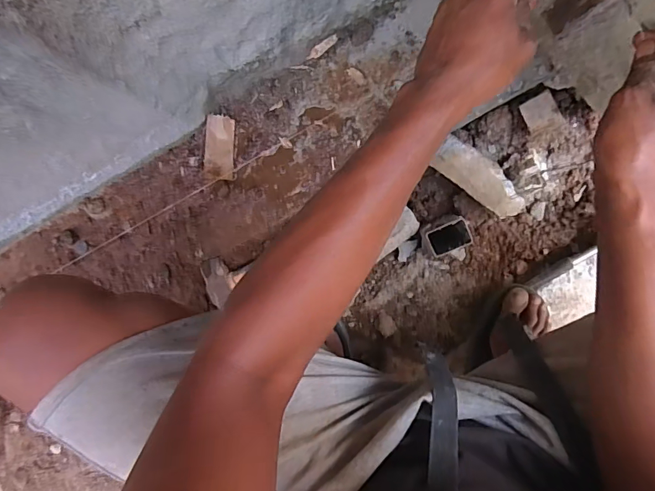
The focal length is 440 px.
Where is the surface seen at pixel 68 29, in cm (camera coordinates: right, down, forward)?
(-19.4, -16.2, 32.7)

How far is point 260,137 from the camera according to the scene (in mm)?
649

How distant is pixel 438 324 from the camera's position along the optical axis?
700 millimetres

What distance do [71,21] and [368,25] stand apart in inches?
15.87

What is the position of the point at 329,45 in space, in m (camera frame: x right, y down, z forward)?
(0.003, -0.281, 0.614)

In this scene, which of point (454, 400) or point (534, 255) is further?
point (534, 255)

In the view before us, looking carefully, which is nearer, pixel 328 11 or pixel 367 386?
pixel 367 386

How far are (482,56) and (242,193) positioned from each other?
0.429 meters

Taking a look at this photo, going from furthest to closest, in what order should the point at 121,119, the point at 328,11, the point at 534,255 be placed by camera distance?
the point at 534,255
the point at 328,11
the point at 121,119

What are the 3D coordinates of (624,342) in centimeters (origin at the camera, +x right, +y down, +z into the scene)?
(22.9, 7.5, 33.7)

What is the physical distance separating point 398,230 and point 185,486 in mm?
503

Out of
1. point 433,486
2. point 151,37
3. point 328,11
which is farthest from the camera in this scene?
point 328,11

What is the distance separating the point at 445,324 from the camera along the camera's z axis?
69.8cm

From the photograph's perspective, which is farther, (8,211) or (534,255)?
(534,255)

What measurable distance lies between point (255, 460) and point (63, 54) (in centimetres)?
32.4

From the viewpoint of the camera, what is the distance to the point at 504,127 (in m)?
0.649

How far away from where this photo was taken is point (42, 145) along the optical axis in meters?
0.436

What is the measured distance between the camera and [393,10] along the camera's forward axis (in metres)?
0.603

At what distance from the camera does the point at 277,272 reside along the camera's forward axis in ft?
0.937

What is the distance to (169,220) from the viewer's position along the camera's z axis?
26.78 inches

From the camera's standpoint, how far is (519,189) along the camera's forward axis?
23.98 inches

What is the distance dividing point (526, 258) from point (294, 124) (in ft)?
1.342

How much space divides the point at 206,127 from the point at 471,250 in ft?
1.442
